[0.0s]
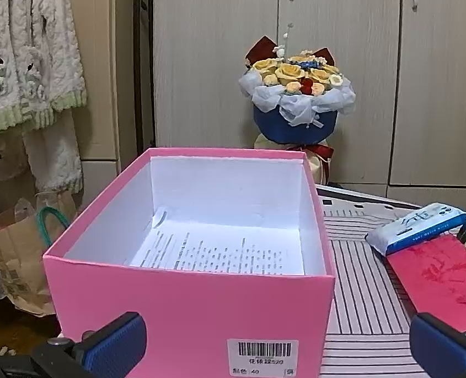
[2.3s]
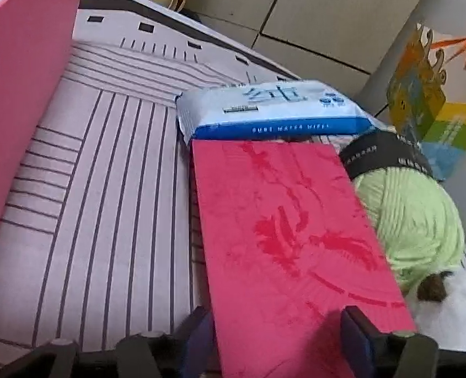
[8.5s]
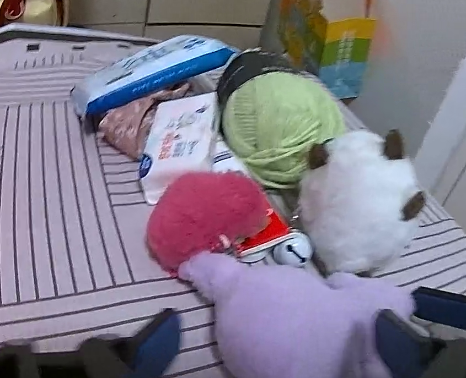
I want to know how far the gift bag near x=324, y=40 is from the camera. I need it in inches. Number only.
27.3
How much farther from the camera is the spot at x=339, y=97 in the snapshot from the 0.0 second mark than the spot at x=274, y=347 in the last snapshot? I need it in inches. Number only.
29.7
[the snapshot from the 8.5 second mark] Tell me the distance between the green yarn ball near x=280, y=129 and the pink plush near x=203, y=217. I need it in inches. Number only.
3.4
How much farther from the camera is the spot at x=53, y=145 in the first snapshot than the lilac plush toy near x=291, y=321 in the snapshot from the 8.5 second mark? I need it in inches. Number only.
43.6
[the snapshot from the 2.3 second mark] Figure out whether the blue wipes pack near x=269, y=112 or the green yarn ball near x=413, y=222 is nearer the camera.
green yarn ball
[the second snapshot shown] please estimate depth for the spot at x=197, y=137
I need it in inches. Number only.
9.7
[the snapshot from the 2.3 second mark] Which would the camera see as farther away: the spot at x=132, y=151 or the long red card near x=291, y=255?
spot at x=132, y=151
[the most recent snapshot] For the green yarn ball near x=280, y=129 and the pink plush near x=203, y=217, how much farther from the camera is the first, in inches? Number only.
2.1
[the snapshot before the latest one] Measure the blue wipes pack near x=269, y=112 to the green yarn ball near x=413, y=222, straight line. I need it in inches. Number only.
4.3
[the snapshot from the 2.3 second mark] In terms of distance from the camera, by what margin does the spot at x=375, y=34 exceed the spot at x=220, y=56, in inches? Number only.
23.1
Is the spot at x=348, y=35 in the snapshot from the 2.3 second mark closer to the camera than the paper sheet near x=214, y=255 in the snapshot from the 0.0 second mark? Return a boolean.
False
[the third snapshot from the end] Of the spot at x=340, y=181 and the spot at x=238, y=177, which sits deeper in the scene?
spot at x=340, y=181
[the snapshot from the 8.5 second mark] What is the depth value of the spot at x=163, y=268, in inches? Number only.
8.4
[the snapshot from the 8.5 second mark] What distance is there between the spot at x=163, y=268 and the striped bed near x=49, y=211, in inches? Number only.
3.1
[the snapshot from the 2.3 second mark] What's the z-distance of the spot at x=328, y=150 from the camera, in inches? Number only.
9.7
